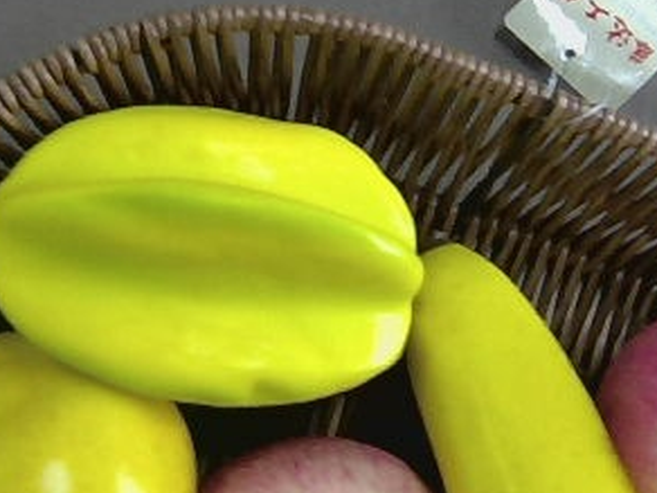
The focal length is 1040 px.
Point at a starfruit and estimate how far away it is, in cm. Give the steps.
Pixel: (205, 257)
Endpoints: (176, 400), (224, 112)
Apparent size = √((224 - 176)² + (400 - 112)²) = 292 px
Physical size ≈ 6.7 cm
Distance from the camera = focal length · physical size / apparent size = 1040 · 6.7 / 292 = 23.9 cm
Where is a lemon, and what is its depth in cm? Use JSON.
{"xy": [21, 489], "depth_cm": 21.4}
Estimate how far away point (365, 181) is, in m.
0.246
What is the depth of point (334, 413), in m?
0.276
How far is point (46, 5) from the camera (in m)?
0.291
